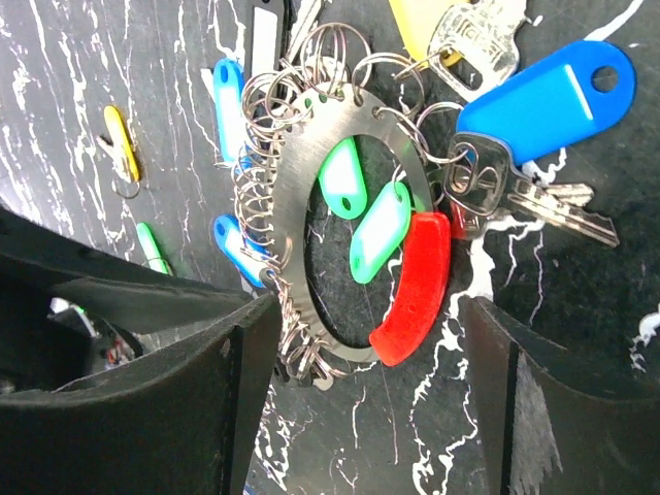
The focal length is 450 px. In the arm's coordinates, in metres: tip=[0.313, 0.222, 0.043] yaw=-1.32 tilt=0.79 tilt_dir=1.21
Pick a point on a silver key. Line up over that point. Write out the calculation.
Silver key: pixel (475, 30)
Where the gripper would land: (404, 283)
Offset right in the picture ≈ 0.019 m
Offset up in the picture ≈ 0.083 m
Picture right, in the arm's axes = (cos(yaw), sin(yaw)) = (cos(-1.32), sin(-1.32)) = (0.248, -0.969)
Picture up, in the arm's axes = (-sin(yaw), cos(yaw)) = (0.969, 0.248)
Move = offset right × picture right + offset up × picture up = 0.019 × (0.248, -0.969) + 0.083 × (0.969, 0.248) = (0.085, 0.002) m
Target = tip + move = (0.313, 0.222) + (0.085, 0.002) = (0.398, 0.224) m
Length of the move = √(0.085² + 0.002²) = 0.085 m
Lined up to begin with (within 0.02 m)? 0.085 ≥ 0.02, so no
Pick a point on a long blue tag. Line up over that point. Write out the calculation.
Long blue tag: pixel (552, 107)
Where the gripper would land: (404, 283)
Offset right in the picture ≈ 0.043 m
Offset up in the picture ≈ 0.065 m
Picture right, in the arm's axes = (cos(yaw), sin(yaw)) = (cos(-1.32), sin(-1.32)) = (0.248, -0.969)
Picture up, in the arm's axes = (-sin(yaw), cos(yaw)) = (0.969, 0.248)
Move = offset right × picture right + offset up × picture up = 0.043 × (0.248, -0.969) + 0.065 × (0.969, 0.248) = (0.074, -0.026) m
Target = tip + move = (0.313, 0.222) + (0.074, -0.026) = (0.387, 0.196) m
Length of the move = √(0.074² + (-0.026)²) = 0.078 m
Lined up to begin with (within 0.02 m)? 0.078 ≥ 0.02, so no
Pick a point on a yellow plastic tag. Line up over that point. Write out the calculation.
Yellow plastic tag: pixel (416, 23)
Where the gripper would land: (404, 283)
Offset right in the picture ≈ 0.000 m
Offset up in the picture ≈ 0.085 m
Picture right, in the arm's axes = (cos(yaw), sin(yaw)) = (cos(-1.32), sin(-1.32)) = (0.248, -0.969)
Picture up, in the arm's axes = (-sin(yaw), cos(yaw)) = (0.969, 0.248)
Move = offset right × picture right + offset up × picture up = 0.000 × (0.248, -0.969) + 0.085 × (0.969, 0.248) = (0.082, 0.021) m
Target = tip + move = (0.313, 0.222) + (0.082, 0.021) = (0.395, 0.243) m
Length of the move = √(0.082² + 0.021²) = 0.085 m
Lined up to begin with (within 0.02 m)? 0.085 ≥ 0.02, so no
